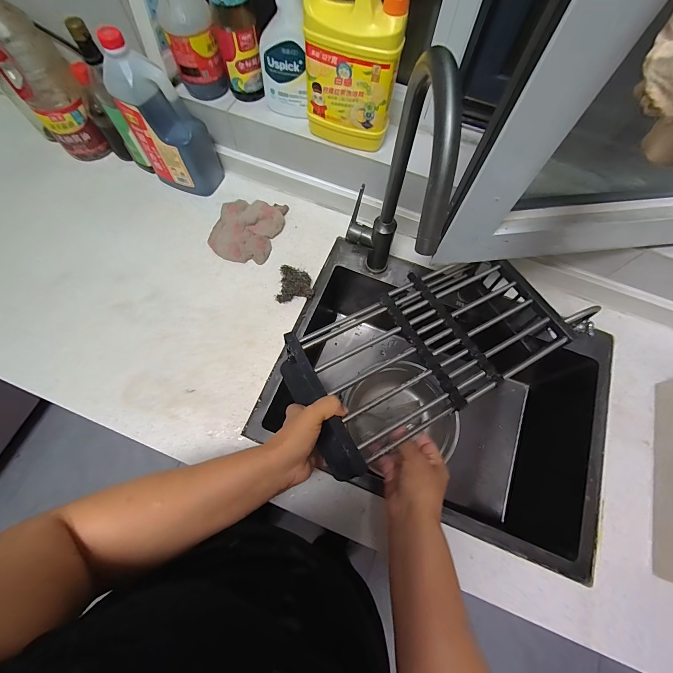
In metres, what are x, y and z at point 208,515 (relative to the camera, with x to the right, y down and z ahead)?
(-0.121, 0.169, 0.302)

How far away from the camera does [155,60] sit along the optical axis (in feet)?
2.012

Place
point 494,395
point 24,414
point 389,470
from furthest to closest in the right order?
point 24,414, point 494,395, point 389,470

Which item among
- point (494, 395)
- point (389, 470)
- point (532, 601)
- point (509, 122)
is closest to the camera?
point (509, 122)

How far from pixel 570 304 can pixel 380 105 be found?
0.555 m

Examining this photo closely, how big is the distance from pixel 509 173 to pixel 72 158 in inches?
37.78

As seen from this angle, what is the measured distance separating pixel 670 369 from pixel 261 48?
968 mm

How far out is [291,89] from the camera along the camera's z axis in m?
0.590

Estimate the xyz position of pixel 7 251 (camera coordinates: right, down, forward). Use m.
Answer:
(-0.791, -0.204, 0.770)

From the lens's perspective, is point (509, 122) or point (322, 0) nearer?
point (509, 122)

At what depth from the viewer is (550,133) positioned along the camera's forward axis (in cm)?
30.3

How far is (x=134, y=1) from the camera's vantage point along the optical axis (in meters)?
0.541

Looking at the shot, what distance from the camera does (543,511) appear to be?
0.775 m

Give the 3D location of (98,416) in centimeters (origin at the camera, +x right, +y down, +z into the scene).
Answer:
(-40.5, 13.7, 54.6)

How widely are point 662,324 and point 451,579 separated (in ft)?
2.388

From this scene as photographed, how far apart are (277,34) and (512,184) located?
46.4 centimetres

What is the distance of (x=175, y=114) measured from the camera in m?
0.601

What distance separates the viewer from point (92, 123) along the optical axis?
0.716 meters

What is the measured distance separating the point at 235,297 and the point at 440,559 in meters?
0.534

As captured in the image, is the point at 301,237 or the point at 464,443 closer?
the point at 301,237

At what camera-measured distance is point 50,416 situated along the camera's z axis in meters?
1.342

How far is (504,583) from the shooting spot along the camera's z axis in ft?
1.593

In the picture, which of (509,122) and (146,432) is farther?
(146,432)
